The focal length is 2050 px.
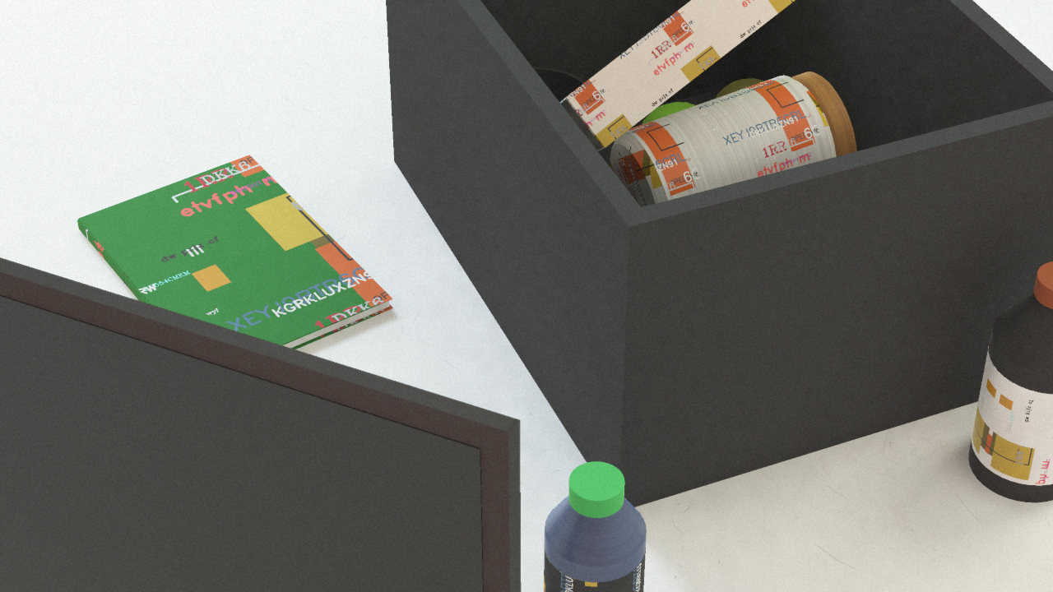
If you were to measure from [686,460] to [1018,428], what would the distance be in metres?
0.20

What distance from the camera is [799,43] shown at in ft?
4.93

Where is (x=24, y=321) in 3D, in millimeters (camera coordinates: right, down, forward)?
(-160, 8, 651)

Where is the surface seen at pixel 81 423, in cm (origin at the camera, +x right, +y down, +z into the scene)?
(-14.6, 4.2, 67.0)

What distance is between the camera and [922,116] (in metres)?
1.36

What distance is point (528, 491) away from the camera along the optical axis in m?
1.27

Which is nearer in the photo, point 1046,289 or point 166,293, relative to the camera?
point 1046,289

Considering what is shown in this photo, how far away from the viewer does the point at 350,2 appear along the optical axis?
1713mm

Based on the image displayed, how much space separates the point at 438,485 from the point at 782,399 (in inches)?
26.14

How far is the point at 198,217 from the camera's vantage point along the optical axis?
146.8 centimetres

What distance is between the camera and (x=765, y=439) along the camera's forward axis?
49.83 inches

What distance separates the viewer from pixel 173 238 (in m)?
1.45

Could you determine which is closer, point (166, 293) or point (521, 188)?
point (521, 188)

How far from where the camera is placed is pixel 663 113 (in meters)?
1.47

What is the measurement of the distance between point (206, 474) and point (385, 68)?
1.01m

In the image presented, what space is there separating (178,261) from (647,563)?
420mm

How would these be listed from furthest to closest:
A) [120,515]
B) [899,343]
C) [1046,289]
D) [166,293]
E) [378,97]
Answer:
[378,97]
[166,293]
[899,343]
[1046,289]
[120,515]
